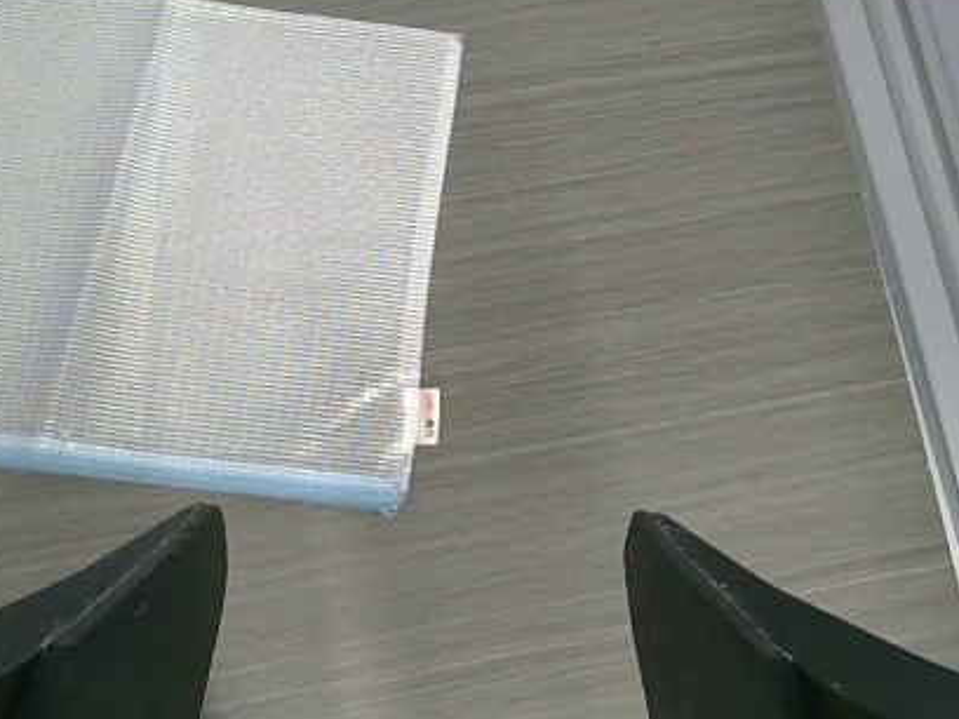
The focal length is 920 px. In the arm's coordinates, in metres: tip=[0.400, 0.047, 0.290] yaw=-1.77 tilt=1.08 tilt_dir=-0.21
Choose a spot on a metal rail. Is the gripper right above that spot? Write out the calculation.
Metal rail: at (953, 325)
Where the gripper would land: (417, 578)
Offset right in the picture ≈ 0.268 m
Offset up in the picture ≈ 0.129 m
Picture right, in the arm's axes = (cos(yaw), sin(yaw)) = (cos(-1.77), sin(-1.77)) = (-0.198, -0.980)
Picture up, in the arm's axes = (-sin(yaw), cos(yaw)) = (0.980, -0.198)
Move = offset right * picture right + offset up * picture up = 0.268 * (-0.198, -0.980) + 0.129 * (0.980, -0.198) = (0.073, -0.288) m
New position = tip + move = (0.400, 0.047) + (0.073, -0.288) = (0.473, -0.241) m
Length of the move = sqrt(0.073^2 + (-0.288)^2) = 0.297 m
Lined up (within 0.02 m)? 0.297 >= 0.02, so no
